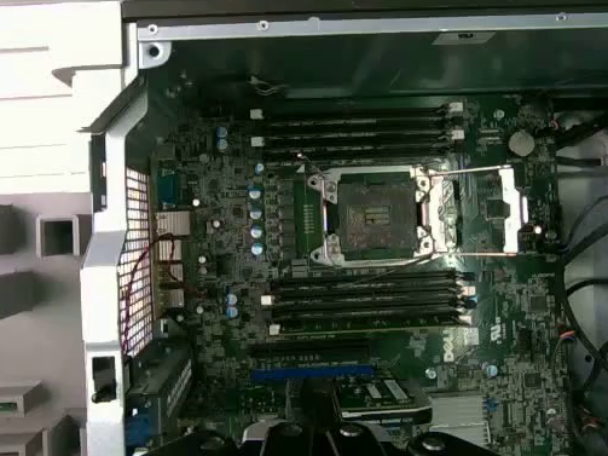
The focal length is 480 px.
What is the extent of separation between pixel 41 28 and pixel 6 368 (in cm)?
27.0

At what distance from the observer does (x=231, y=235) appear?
0.360m

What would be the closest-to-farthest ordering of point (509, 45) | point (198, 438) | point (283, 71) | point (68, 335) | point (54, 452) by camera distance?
point (198, 438), point (509, 45), point (283, 71), point (54, 452), point (68, 335)

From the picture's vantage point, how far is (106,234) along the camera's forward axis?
0.721 feet

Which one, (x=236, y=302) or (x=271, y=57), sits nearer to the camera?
(x=271, y=57)

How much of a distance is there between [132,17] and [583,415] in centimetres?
41.1

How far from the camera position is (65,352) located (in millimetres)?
366

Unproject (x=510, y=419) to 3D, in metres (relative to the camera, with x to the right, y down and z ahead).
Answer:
(0.158, 0.146, 0.376)

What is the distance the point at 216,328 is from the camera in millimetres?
360

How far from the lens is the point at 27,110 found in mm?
367

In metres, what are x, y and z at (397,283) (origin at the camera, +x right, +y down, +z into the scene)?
(0.070, 0.042, 0.367)

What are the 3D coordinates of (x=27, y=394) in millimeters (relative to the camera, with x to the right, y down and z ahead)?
(-205, 124, 347)

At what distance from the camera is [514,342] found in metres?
0.376

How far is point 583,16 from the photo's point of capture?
0.221 m

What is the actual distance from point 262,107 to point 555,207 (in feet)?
0.781

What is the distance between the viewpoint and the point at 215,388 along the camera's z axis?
34.6 centimetres

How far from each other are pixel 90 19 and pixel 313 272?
227 mm

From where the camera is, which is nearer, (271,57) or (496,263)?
(271,57)

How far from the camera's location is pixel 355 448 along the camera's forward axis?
11.5 cm

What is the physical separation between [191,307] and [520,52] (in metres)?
0.273

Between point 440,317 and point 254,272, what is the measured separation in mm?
143

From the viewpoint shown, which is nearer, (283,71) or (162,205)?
(283,71)

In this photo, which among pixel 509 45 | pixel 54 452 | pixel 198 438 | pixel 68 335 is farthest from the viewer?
pixel 68 335
